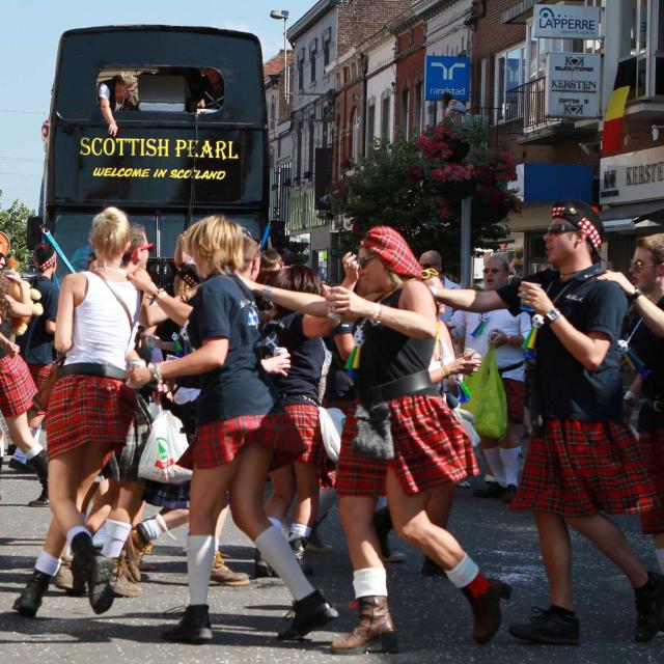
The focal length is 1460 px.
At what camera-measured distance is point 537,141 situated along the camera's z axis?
30172 mm

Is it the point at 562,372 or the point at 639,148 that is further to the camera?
the point at 639,148

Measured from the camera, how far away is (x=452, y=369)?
722 centimetres

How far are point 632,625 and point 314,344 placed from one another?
258 centimetres

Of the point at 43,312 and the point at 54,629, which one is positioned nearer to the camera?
the point at 54,629

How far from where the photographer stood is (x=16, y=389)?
9906mm

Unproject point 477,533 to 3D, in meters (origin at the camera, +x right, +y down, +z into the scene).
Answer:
(0.98, 1.35, 9.77)

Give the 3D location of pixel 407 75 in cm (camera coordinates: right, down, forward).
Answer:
(233, -794, 4500)

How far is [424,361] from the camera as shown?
6262 millimetres

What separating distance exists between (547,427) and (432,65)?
100 feet

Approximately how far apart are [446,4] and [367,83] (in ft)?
38.6

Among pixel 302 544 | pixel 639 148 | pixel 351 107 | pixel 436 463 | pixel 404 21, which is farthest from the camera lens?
pixel 351 107

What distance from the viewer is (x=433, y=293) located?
6.77 metres

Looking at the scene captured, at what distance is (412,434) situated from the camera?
6.17 m

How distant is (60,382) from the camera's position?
693 centimetres

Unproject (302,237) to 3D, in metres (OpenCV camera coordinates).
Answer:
(-1.27, -4.06, 62.28)

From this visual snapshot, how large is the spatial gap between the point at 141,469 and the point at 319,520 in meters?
2.02

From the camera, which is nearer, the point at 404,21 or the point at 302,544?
the point at 302,544

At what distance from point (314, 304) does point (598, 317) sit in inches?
48.9

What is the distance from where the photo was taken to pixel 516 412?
11.8m

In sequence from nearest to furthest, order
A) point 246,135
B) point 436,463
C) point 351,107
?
1. point 436,463
2. point 246,135
3. point 351,107

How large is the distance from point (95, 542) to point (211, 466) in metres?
1.48

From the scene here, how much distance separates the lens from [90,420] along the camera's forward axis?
678 centimetres
